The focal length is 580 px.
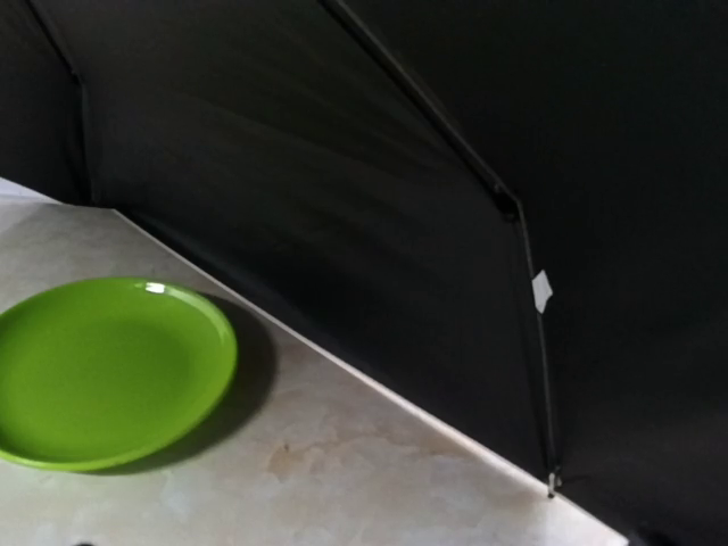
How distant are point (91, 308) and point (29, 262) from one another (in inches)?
3.97

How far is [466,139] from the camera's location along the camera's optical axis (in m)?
0.210

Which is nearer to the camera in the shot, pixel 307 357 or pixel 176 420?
pixel 176 420

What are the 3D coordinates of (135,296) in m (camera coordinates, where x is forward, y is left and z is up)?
(0.343, 0.137, -0.014)

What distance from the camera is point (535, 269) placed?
8.62 inches

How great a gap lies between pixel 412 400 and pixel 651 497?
5.15 inches

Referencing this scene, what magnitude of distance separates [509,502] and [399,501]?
0.171 feet

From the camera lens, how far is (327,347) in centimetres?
33.9

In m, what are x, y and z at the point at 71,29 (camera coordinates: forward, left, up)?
(0.333, 0.184, 0.157)

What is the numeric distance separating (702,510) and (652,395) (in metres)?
0.059

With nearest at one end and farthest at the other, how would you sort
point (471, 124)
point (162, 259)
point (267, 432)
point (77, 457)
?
point (471, 124) < point (77, 457) < point (267, 432) < point (162, 259)

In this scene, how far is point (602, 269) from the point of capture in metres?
0.198

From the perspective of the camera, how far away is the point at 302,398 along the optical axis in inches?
12.08

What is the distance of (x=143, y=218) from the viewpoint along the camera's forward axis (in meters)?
0.439

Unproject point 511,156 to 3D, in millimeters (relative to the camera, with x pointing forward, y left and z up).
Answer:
(201, -54, 42)

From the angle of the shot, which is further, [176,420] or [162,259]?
[162,259]

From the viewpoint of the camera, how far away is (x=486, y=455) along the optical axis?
0.283 meters

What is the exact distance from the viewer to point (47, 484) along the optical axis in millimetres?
238

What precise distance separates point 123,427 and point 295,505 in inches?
3.65

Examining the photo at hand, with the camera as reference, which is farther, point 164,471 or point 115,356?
point 115,356

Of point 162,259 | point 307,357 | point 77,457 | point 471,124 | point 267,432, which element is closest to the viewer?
point 471,124

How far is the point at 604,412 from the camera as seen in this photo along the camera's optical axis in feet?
0.733

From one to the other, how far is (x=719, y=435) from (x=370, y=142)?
7.16 inches
